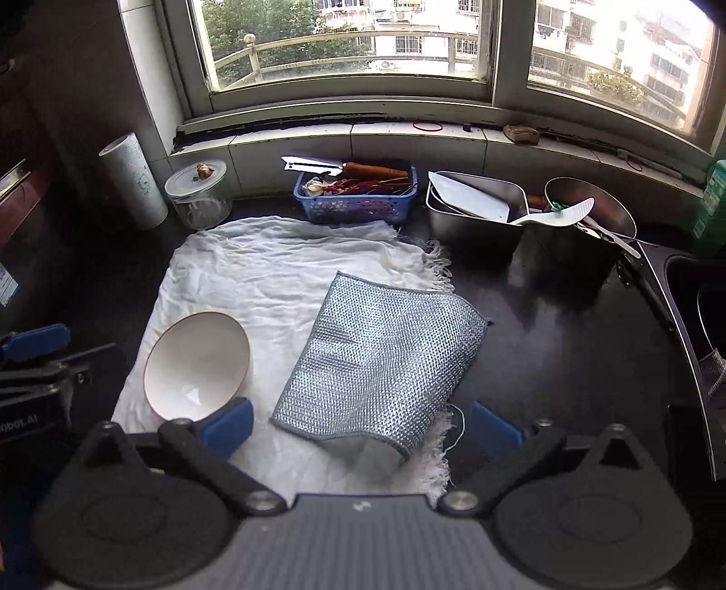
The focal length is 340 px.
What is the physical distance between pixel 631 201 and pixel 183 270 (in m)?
0.720

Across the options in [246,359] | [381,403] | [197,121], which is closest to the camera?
[381,403]

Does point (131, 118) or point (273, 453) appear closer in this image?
point (273, 453)

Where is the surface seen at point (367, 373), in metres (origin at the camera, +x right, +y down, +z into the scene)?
(0.004, 0.049, 0.317)

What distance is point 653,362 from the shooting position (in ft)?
0.971

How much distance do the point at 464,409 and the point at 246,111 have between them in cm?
53.1

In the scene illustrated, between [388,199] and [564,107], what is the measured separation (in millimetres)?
339

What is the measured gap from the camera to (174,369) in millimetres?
305

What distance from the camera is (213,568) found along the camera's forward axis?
0.118 feet

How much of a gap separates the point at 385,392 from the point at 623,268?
0.399 metres

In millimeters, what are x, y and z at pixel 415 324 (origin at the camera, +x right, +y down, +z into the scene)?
(52, 4, 333)

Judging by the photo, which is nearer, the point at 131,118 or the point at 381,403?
the point at 381,403

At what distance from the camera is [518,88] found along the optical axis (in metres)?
0.379

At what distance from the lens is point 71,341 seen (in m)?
0.365

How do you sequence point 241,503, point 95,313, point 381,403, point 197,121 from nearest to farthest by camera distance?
point 241,503, point 381,403, point 95,313, point 197,121

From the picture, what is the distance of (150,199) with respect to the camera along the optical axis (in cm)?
47.1

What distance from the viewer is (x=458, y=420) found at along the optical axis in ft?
0.943

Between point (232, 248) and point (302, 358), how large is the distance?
0.212 meters

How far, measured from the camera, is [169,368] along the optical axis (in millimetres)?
300

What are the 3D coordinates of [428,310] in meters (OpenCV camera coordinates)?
(0.066, -0.010, 0.338)

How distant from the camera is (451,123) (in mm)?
440

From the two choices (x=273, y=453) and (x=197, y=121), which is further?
(x=197, y=121)

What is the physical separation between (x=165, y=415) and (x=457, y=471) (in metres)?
0.255
